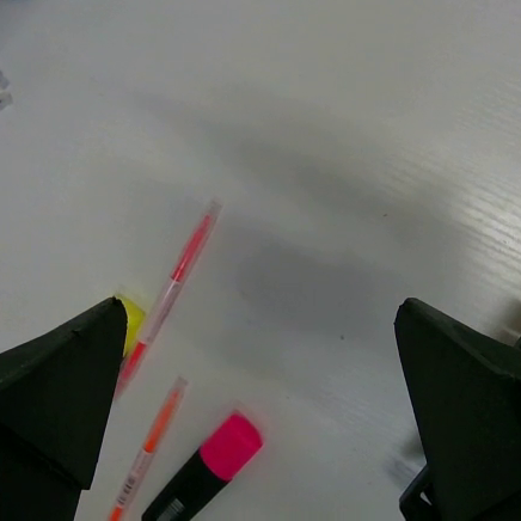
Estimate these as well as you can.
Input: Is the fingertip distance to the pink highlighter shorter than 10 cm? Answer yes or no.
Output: No.
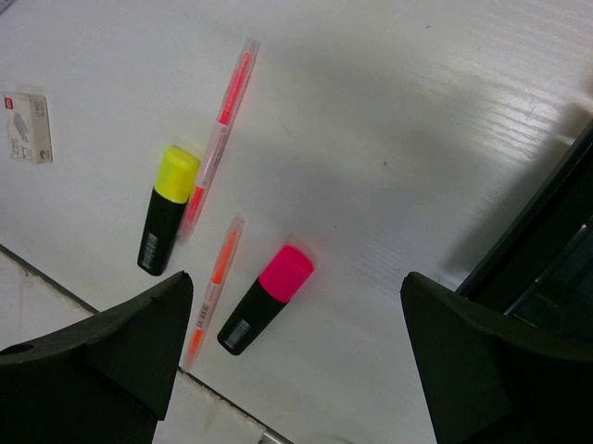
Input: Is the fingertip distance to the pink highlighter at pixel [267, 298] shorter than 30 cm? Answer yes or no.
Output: Yes.
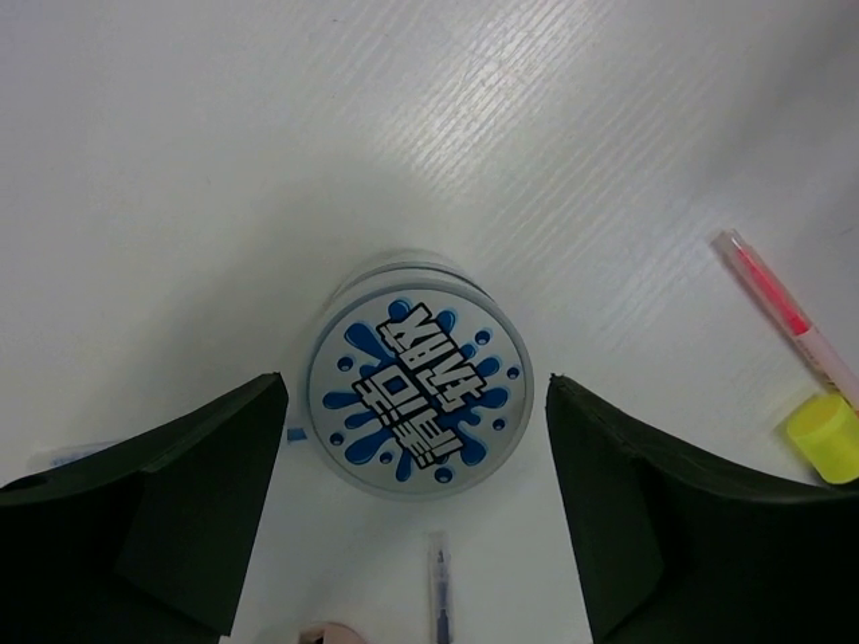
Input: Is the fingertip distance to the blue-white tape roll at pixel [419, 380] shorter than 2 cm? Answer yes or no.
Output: Yes.
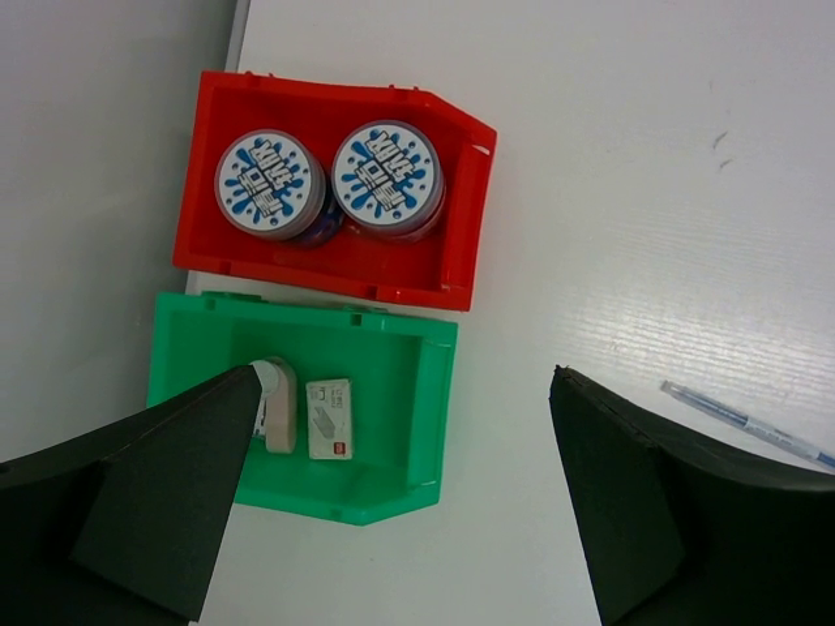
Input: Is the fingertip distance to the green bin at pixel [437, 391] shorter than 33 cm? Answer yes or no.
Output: Yes.
